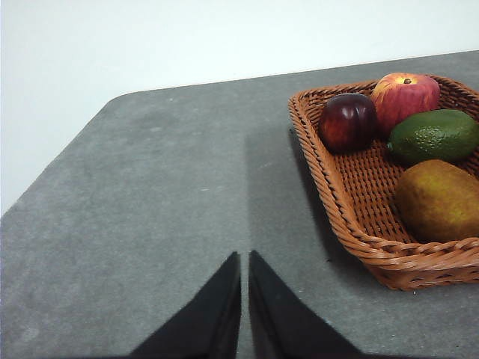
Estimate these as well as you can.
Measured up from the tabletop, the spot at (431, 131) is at 56 millimetres.
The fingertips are 117 millimetres off the tabletop.
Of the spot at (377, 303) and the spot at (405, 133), the spot at (377, 303) is lower.
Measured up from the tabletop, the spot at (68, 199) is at 0 millimetres.
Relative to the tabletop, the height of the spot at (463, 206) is 52 millimetres.
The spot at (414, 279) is 21 millimetres above the tabletop.
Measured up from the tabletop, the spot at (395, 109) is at 58 millimetres.
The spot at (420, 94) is 72 millimetres above the tabletop.
